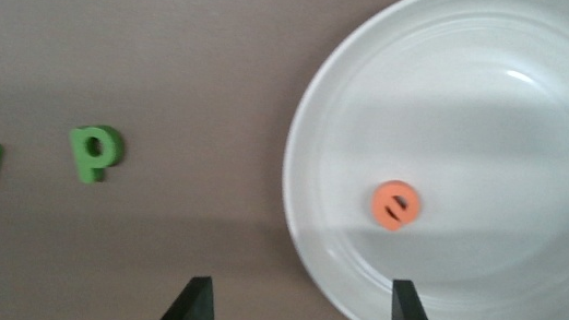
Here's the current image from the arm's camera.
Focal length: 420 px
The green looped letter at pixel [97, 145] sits 16 cm from the gripper's fingertips.
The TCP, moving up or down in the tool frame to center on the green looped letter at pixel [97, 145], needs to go 5 cm up.
